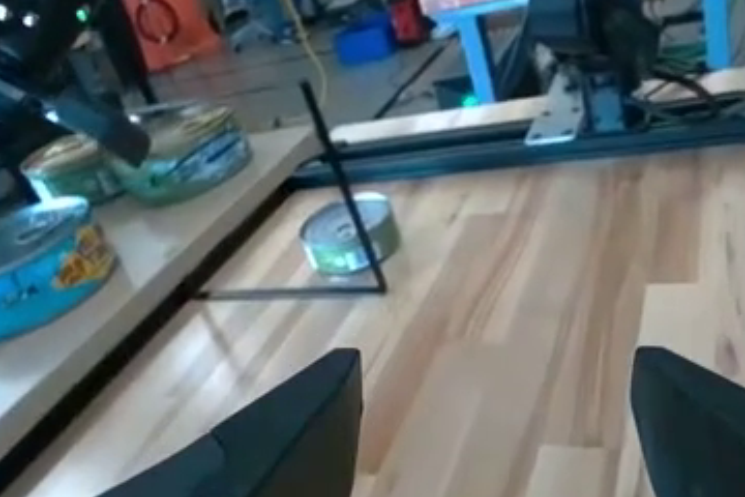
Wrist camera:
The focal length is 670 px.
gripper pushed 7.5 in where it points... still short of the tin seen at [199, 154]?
Yep.
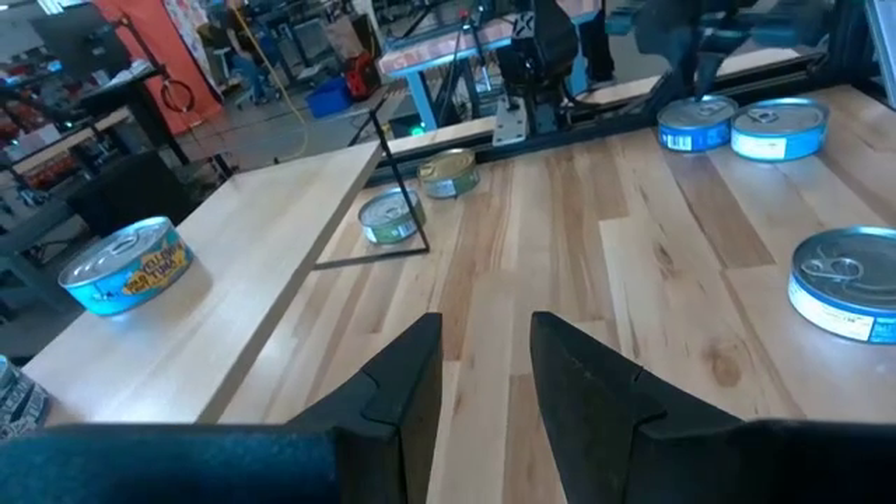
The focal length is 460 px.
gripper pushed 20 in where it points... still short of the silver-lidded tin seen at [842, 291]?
Nope.
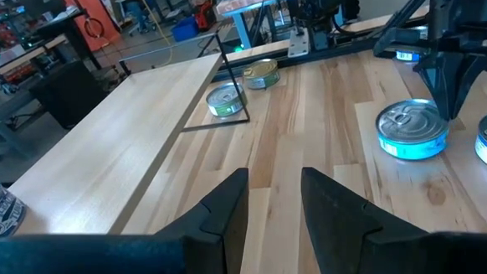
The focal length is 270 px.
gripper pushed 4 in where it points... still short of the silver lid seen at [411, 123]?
Yep.
